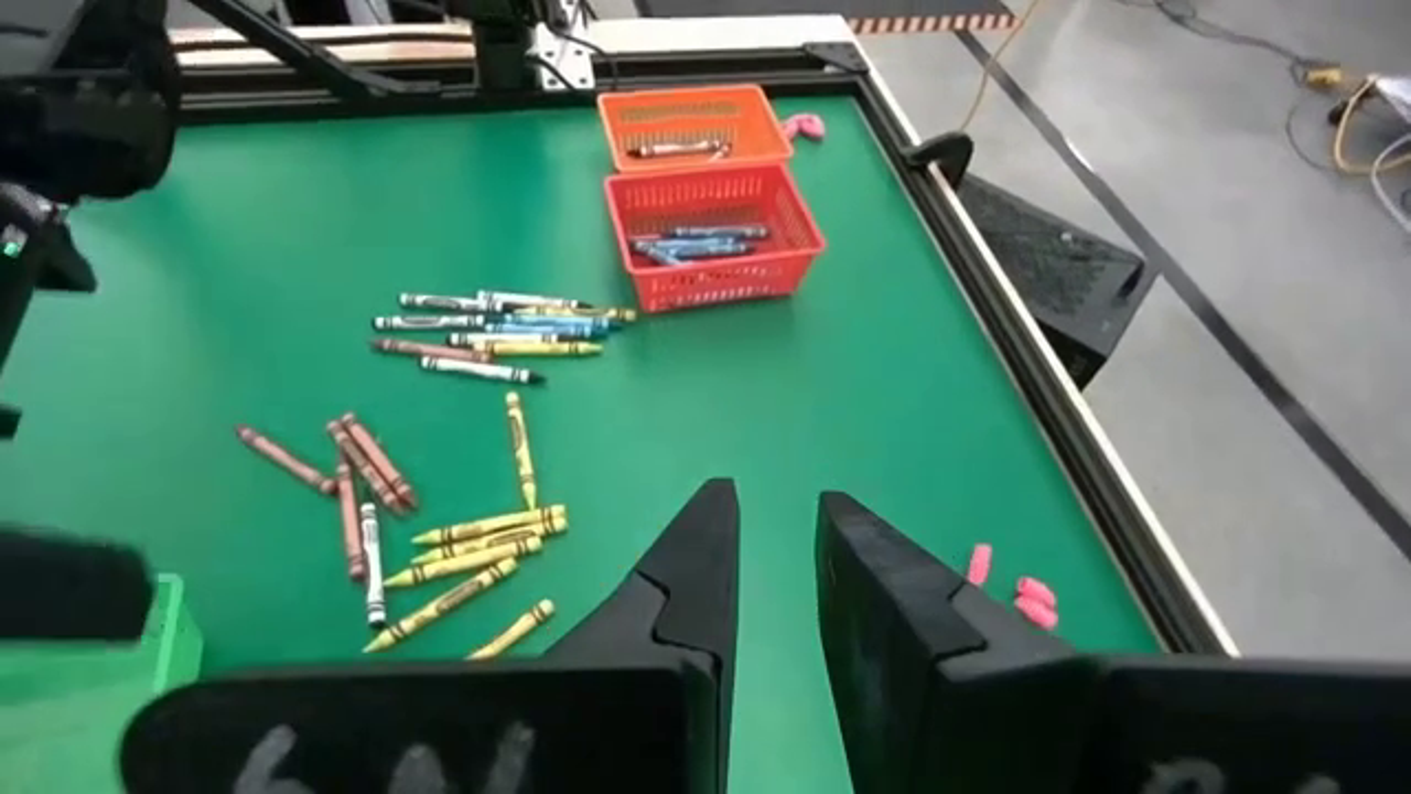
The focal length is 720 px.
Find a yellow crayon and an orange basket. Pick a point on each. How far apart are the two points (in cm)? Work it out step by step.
Yellow crayon: at (508, 565), depth ≈ 42.3 cm
Orange basket: at (722, 113), depth ≈ 70.8 cm
Offset across the image ≈ 39.7 cm
Depth offset = 70.8 - 42.3 = 28.5 cm
Distance = √(offset across the image² + depth offset²) = √(39.7² + 28.5²) = 48.9 cm
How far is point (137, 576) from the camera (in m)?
0.202
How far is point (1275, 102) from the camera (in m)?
2.790
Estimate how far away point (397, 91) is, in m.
0.702
